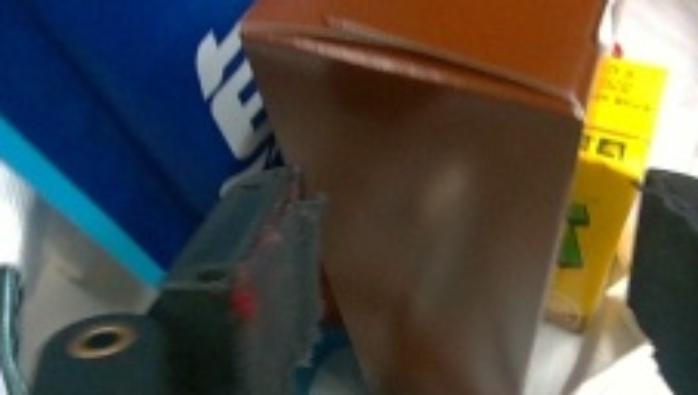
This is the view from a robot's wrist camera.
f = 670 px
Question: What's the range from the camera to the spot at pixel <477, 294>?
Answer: Somewhere near 14.9 centimetres.

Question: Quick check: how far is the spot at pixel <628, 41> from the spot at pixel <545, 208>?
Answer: Best guess: 18.7 centimetres.

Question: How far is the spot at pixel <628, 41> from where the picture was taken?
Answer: Maybe 27.1 centimetres.

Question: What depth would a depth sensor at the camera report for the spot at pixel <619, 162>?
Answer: 16.6 centimetres or so.

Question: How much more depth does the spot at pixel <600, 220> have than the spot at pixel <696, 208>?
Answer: I'd say 10.0 centimetres.

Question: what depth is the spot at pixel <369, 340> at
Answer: I'd say 19.1 centimetres.

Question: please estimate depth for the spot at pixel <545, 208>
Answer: 11.7 centimetres.

